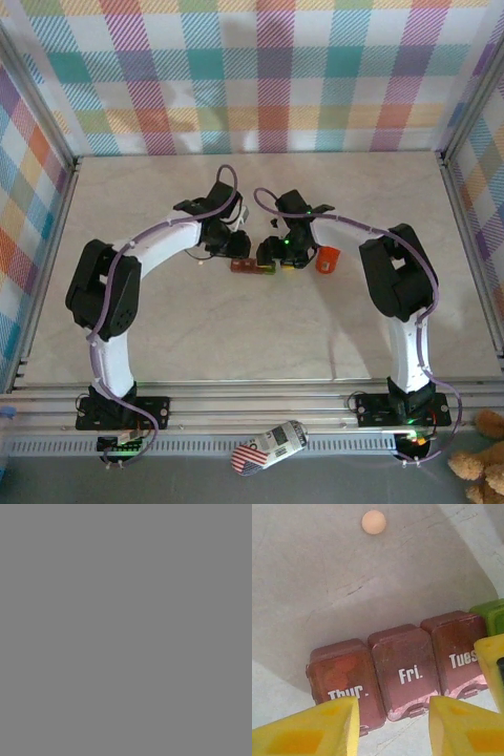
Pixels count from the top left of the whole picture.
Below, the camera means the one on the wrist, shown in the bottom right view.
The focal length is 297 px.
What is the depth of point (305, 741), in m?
0.068
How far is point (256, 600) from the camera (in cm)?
13.5
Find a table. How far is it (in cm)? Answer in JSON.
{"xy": [261, 584], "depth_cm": 13.4}
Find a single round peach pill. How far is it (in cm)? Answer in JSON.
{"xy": [374, 521], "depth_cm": 14.0}
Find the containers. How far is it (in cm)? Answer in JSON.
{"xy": [411, 670], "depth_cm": 13.4}
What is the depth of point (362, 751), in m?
0.156
